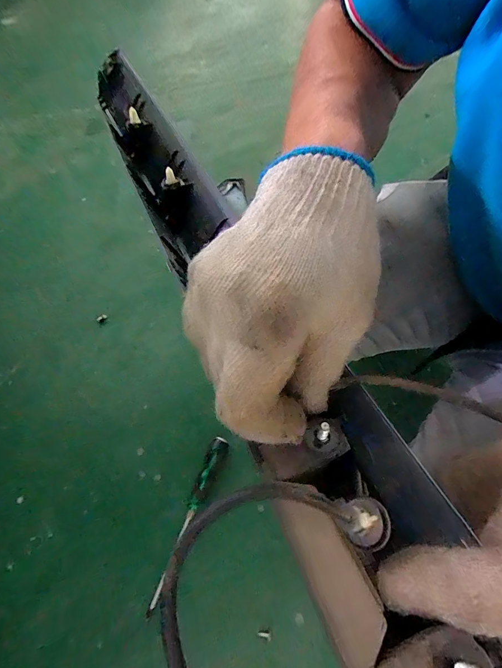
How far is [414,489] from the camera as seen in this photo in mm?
165

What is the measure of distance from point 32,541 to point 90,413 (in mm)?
209

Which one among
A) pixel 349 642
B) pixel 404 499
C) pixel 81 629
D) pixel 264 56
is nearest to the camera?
pixel 349 642

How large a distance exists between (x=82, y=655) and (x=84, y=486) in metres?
0.220

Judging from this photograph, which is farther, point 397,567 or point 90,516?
point 90,516

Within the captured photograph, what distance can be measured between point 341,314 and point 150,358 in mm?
556

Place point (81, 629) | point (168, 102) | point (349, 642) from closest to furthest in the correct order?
point (349, 642) → point (81, 629) → point (168, 102)

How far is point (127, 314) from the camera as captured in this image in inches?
26.98

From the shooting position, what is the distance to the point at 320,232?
13.4cm

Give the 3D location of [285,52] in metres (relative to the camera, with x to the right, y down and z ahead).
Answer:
(0.129, -1.038, 1.218)

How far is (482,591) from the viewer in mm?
115

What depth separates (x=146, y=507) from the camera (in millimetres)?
517

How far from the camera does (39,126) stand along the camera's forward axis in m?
0.919

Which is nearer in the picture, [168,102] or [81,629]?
[81,629]

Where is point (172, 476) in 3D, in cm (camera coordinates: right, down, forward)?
(-13.5, 24.4, 53.9)

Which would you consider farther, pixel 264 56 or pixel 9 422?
pixel 264 56

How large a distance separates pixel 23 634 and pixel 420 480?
23.73 inches

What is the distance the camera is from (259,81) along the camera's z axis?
43.23 inches

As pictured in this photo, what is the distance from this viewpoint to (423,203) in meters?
0.336

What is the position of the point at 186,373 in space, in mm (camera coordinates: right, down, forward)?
(-128, 80, 636)

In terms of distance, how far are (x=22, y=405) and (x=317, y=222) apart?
690mm

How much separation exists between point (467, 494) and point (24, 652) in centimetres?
61.7

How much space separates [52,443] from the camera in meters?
0.580
